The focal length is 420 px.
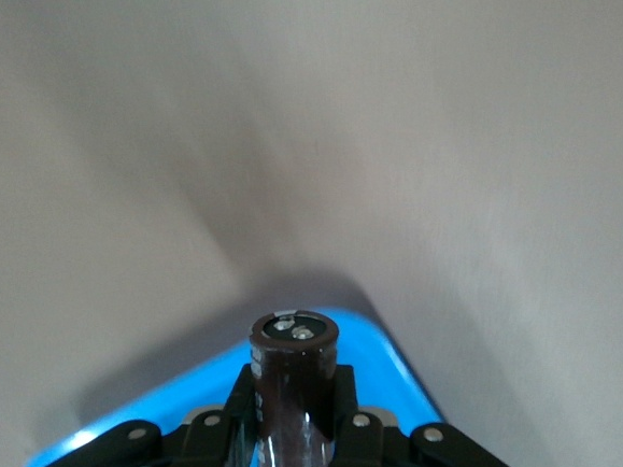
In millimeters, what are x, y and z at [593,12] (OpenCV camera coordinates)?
(127, -99, 185)

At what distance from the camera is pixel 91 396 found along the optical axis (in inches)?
11.02

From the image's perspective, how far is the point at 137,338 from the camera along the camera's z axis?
26.2 centimetres

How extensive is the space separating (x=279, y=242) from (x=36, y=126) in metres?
0.143

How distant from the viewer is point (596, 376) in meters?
0.240

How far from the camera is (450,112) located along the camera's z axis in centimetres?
20.4

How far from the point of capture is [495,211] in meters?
0.216

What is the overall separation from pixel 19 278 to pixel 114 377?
0.277 feet

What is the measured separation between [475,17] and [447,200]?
0.086m

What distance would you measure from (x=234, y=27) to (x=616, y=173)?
202 millimetres

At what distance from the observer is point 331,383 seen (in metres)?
0.139

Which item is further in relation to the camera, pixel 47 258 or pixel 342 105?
pixel 47 258

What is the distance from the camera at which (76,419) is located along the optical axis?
287mm

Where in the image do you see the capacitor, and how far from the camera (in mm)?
[291,396], 133 mm

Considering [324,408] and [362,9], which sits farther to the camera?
[362,9]

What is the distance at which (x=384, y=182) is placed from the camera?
218mm

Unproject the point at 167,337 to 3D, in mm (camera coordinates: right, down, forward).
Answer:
(-90, 65, 260)

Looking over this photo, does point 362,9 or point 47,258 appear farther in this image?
point 47,258
